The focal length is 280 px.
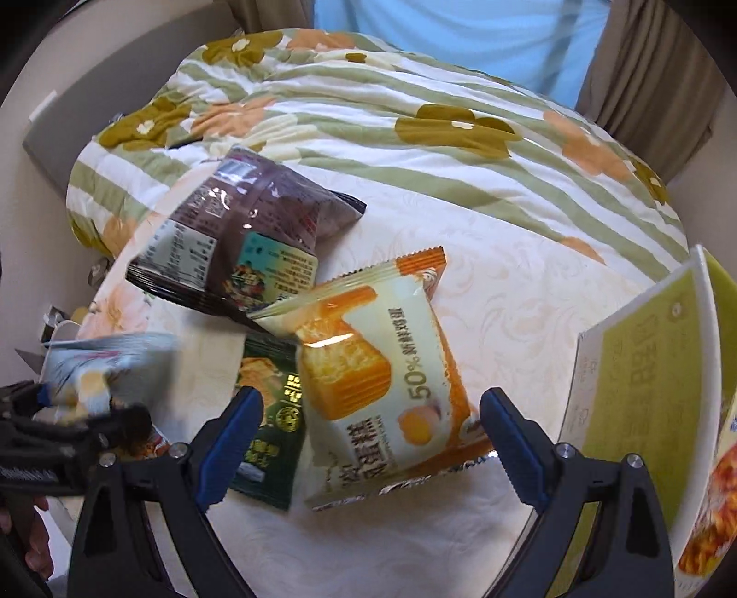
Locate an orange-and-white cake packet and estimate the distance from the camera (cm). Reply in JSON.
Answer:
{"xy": [383, 368], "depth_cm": 10.6}

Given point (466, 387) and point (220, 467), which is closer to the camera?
point (220, 467)

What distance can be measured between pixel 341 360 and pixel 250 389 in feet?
0.126

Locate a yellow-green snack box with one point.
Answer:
(645,368)

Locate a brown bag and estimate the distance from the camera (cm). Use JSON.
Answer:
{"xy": [240, 239], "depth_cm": 12.5}

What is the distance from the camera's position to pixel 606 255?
1.342ft

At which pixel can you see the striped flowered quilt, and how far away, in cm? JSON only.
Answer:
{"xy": [415, 106], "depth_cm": 54.2}

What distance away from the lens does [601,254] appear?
409 mm

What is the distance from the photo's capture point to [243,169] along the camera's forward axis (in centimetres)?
12.9

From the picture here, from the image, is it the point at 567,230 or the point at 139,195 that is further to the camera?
the point at 139,195

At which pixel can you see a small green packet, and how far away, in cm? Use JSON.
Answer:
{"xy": [272, 414], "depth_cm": 14.4}

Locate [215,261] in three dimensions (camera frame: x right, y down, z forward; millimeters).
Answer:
(-77, -27, 126)

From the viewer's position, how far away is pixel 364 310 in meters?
0.112

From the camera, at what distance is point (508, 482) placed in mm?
133

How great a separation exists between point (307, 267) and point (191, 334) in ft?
0.339

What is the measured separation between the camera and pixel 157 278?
124 mm

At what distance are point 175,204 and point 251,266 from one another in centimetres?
18.1

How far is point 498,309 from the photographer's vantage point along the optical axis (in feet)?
0.576

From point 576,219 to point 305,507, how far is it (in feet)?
2.046

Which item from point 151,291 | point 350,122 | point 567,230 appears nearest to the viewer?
point 151,291

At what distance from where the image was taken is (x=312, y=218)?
15.0 centimetres

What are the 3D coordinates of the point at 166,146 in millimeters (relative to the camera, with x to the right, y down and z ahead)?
(-569, -476, 537)
